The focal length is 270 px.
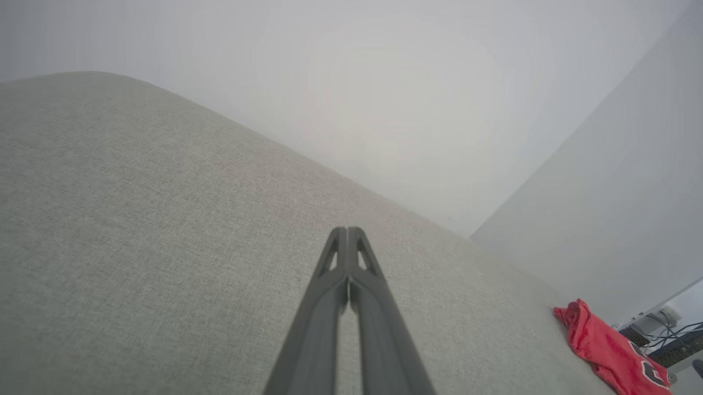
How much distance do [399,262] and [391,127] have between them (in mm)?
402

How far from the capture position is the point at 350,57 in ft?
1.899

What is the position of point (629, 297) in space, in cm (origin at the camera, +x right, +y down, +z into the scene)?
(104.7, 42.0, 95.2)

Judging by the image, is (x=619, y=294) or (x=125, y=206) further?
(x=619, y=294)

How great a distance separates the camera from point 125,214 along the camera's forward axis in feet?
0.702

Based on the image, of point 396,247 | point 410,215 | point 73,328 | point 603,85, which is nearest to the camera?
point 73,328

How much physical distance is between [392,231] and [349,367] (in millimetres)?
212

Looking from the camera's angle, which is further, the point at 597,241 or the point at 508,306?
the point at 597,241

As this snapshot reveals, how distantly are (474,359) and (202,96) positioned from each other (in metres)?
0.696

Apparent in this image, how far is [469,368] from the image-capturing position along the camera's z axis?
26.2cm

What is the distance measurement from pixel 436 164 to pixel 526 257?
1.591ft

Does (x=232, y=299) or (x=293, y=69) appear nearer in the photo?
(x=232, y=299)

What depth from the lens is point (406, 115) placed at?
0.642 m

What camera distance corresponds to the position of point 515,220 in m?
0.806

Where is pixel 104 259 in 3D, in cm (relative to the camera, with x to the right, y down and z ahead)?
(-17.4, 5.2, 18.1)

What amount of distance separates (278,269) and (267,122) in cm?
48.6

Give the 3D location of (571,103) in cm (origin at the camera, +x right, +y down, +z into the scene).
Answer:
(53.1, -20.0, 63.3)

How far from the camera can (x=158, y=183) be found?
0.256 m

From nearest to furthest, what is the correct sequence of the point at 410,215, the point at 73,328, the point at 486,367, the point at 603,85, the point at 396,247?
the point at 73,328, the point at 486,367, the point at 396,247, the point at 410,215, the point at 603,85

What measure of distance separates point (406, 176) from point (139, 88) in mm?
582

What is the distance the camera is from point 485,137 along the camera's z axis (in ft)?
2.205

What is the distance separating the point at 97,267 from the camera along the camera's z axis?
0.176 m

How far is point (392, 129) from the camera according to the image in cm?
65.9
